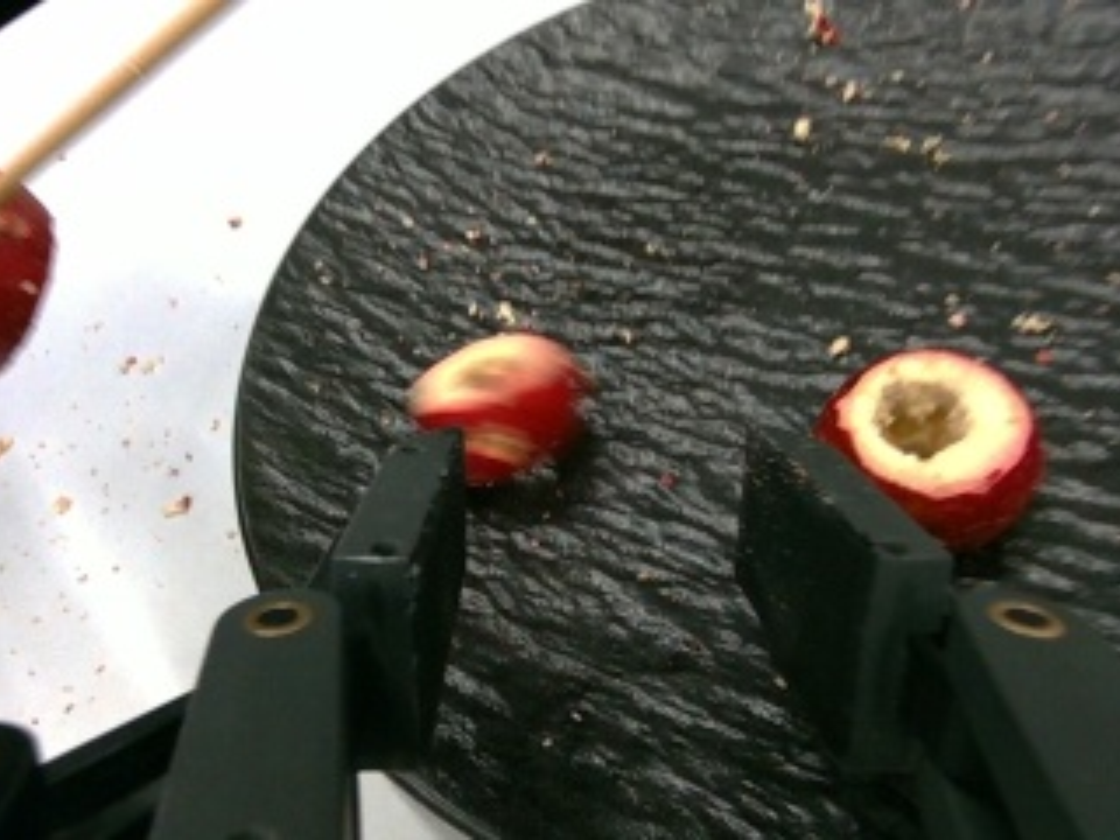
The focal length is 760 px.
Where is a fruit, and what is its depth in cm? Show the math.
Pixel: (925, 418)
Opposite edges: (869, 369), (1028, 506)
Apparent size = √((1028 − 869)² + (506 − 369)²) = 210 px
Real size ≈ 2.9 cm
Distance = focal length × real size ÷ apparent size = 760 × 2.9 ÷ 210 = 10.5 cm
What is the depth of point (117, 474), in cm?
19.1
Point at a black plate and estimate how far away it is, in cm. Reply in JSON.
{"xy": [1030, 169], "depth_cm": 14.8}
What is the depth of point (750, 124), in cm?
17.7
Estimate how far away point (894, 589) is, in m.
0.07
